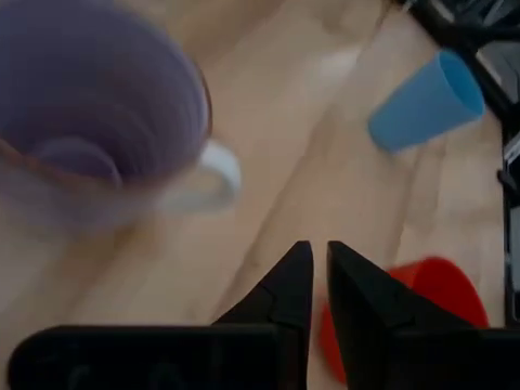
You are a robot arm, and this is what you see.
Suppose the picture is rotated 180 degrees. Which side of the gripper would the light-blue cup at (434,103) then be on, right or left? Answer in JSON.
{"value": "left"}
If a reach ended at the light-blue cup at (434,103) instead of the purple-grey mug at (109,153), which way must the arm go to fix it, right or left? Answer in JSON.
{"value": "left"}
